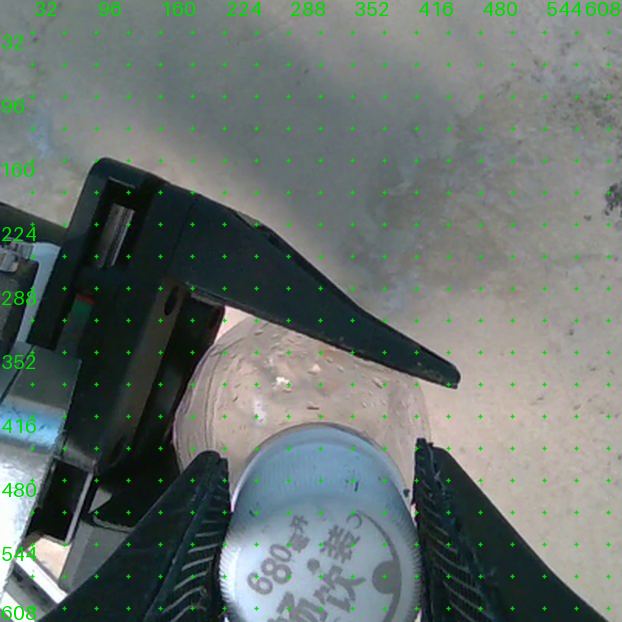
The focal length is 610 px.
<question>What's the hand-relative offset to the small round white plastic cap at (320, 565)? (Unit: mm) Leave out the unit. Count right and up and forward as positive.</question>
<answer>0, -1, -15</answer>
